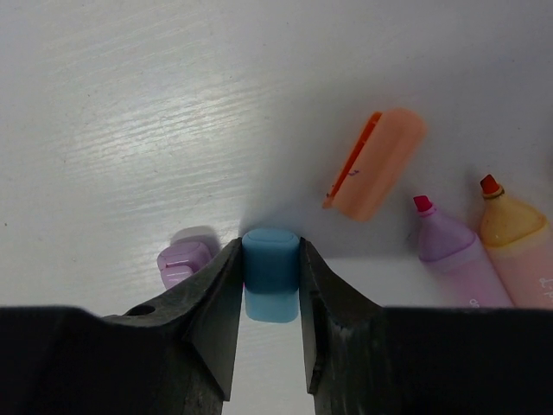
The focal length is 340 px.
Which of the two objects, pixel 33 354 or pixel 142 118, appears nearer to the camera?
pixel 33 354

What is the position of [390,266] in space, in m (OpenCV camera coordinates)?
(0.047, 0.027, 0.148)

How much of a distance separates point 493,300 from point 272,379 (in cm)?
11.6

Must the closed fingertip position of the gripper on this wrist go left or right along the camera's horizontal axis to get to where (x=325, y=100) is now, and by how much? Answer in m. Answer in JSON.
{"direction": "right", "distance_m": 0.021}

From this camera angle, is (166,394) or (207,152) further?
(207,152)

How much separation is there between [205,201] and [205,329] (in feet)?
0.254

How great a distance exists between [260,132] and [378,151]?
0.046m

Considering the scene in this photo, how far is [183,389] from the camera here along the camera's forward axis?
0.216 feet

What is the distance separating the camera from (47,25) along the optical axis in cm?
12.3

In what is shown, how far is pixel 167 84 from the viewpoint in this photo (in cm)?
12.7

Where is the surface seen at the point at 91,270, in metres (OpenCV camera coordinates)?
(-0.094, 0.032, 0.166)

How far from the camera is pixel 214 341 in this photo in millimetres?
85

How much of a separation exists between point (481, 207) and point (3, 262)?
22.4 centimetres

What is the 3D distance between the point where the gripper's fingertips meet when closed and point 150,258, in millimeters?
58

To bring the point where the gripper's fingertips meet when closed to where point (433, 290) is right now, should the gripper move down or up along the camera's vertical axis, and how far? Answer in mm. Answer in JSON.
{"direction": "down", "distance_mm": 19}

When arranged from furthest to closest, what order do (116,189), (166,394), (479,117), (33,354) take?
(116,189) > (479,117) > (166,394) > (33,354)

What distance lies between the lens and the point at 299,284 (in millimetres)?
137

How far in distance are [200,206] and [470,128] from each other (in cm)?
11.0

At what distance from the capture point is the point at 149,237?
15.5cm

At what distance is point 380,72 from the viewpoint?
0.389 ft

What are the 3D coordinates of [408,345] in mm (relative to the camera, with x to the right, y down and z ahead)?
(12, 13, 32)

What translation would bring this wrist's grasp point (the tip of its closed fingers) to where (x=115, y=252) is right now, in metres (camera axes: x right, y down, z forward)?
(-0.074, 0.004, 0.011)

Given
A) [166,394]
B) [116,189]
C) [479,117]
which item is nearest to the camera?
[166,394]

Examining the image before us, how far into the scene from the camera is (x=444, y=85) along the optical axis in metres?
0.118

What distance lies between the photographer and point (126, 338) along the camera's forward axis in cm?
4.5

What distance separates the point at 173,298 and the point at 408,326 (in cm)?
6.6

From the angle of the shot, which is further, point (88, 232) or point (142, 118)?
point (88, 232)
